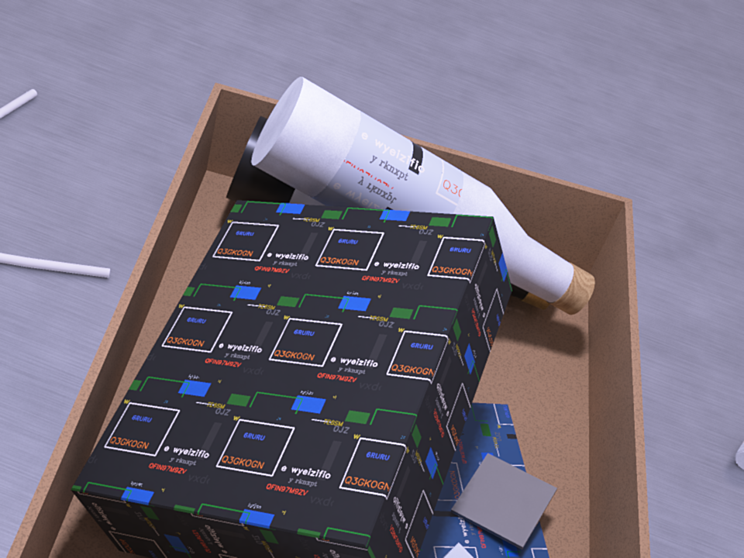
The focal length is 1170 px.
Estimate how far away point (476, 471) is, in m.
0.681
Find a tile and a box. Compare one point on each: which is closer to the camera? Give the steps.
Tile: at (504, 501), depth ≈ 66.8 cm
Box: at (304, 387), depth ≈ 57.3 cm
Depths: 57.3 < 66.8
Closer to the camera: box
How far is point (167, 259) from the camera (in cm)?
75.8
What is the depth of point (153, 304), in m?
0.739
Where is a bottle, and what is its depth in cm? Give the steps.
Location: (400, 179)
Edges: (270, 116), (590, 295)
Apparent size = √((590 − 270)² + (295 − 116)²) = 367 px
Actual size ≈ 23.5 cm
Depth = focal length × actual size ÷ apparent size = 1170 × 23.5 ÷ 367 = 74.9 cm
